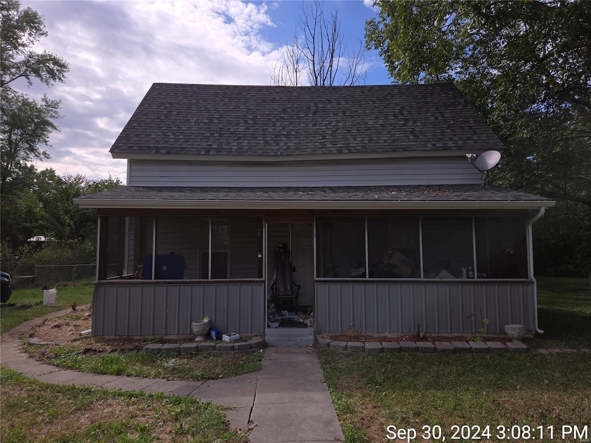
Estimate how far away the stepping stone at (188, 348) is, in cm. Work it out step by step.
Opposite edges: (179, 348), (197, 347)
True size ~ 32.6 cm
Apparent size = sqrt((197 - 179)**2 + (348 - 347)**2) = 18 px
Focal length ~ 370 px
Depth = focal length * true size / apparent size = 370 * 32.6 / 18 = 670.1 cm
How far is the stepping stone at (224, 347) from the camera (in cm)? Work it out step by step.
Opposite edges: (215, 346), (233, 347)
True size ~ 32.8 cm
Apparent size = sqrt((233 - 215)**2 + (347 - 346)**2) = 18 px
Depth = focal length * true size / apparent size = 370 * 32.8 / 18 = 674.2 cm
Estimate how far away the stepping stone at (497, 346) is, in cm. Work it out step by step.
Opposite edges: (487, 345), (505, 346)
True size ~ 32.0 cm
Apparent size = sqrt((505 - 487)**2 + (346 - 345)**2) = 18 px
Depth = focal length * true size / apparent size = 370 * 32.0 / 18 = 657.8 cm
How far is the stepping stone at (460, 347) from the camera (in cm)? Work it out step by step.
Opposite edges: (452, 345), (469, 346)
True size ~ 30.7 cm
Apparent size = sqrt((469 - 452)**2 + (346 - 345)**2) = 17 px
Depth = focal length * true size / apparent size = 370 * 30.7 / 17 = 668.2 cm
